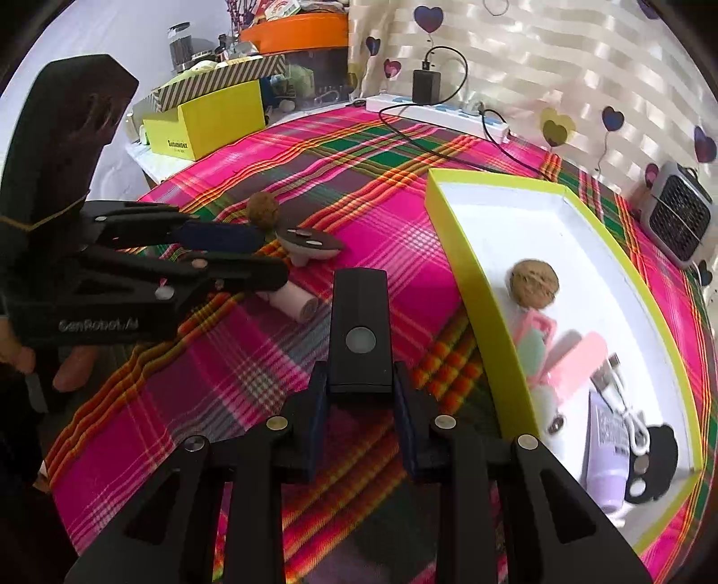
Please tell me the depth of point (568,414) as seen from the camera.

10.6 cm

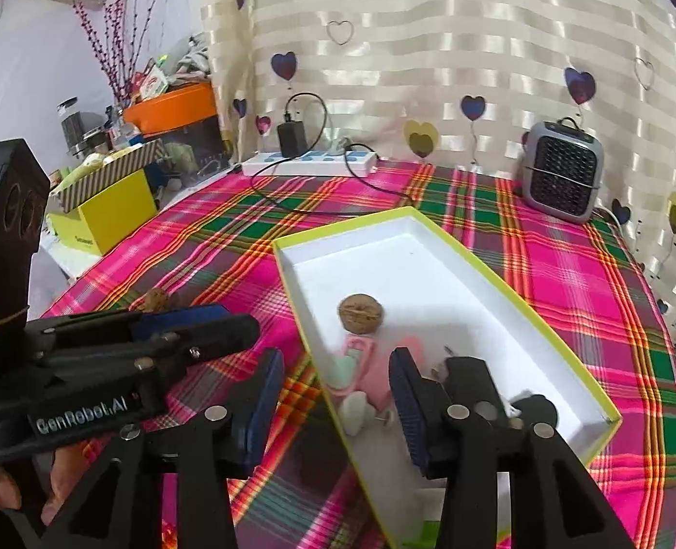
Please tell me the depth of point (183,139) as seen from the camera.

50.9 cm

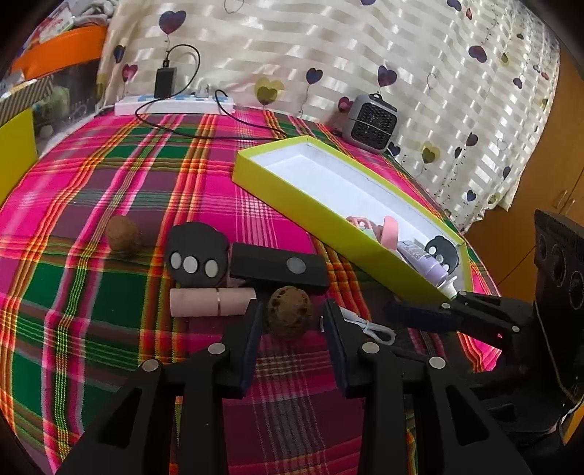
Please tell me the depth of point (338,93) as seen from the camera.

46.5 cm

